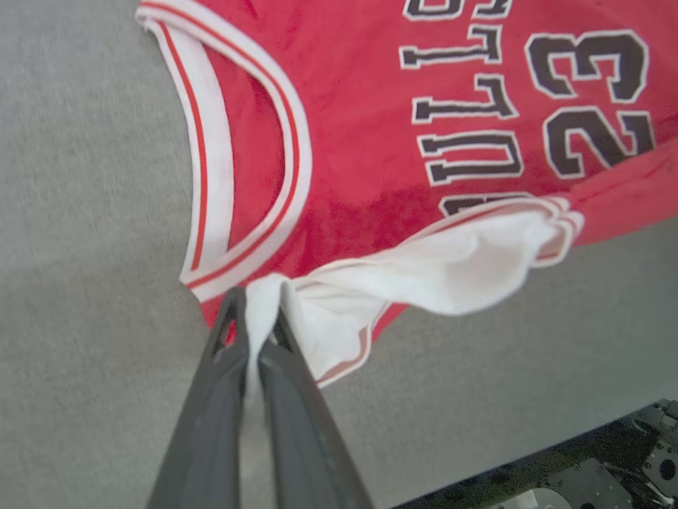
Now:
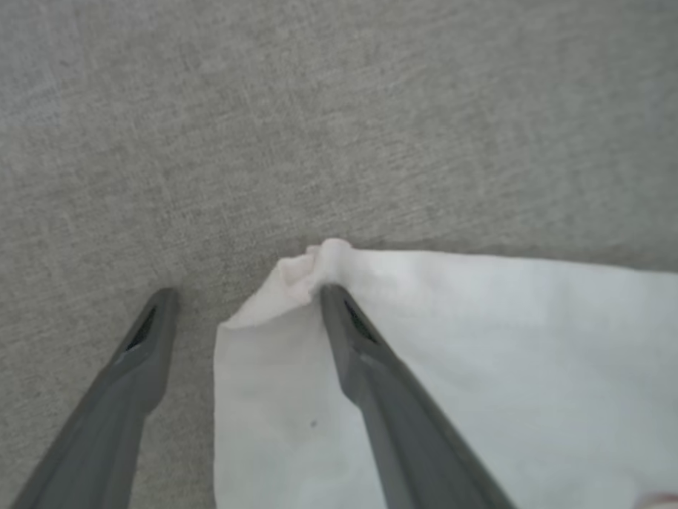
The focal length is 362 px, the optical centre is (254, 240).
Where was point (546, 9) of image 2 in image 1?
out of view
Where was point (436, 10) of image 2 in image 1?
out of view
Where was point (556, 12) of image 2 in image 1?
out of view
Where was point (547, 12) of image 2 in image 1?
out of view
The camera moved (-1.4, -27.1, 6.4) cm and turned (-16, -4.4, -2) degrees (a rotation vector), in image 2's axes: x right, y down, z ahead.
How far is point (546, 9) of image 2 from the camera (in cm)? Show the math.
In image 1: out of view, so can't triangulate
Depth by eye ≈ 9.4 cm
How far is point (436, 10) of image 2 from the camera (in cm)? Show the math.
In image 1: out of view, so can't triangulate
Depth by eye ≈ 9.6 cm
